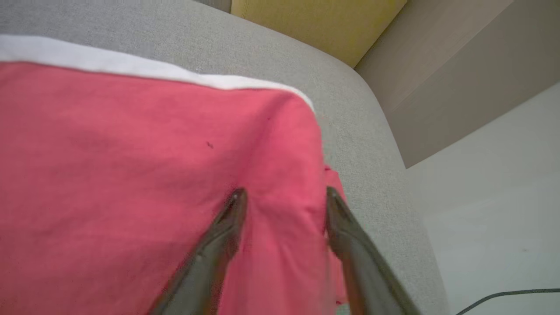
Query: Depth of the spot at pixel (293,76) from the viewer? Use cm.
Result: 30.1 cm.
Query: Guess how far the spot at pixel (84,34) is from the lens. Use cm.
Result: 18.8 cm.
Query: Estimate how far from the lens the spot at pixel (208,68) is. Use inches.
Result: 9.2 in.
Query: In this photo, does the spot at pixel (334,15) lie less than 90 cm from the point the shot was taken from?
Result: Yes.
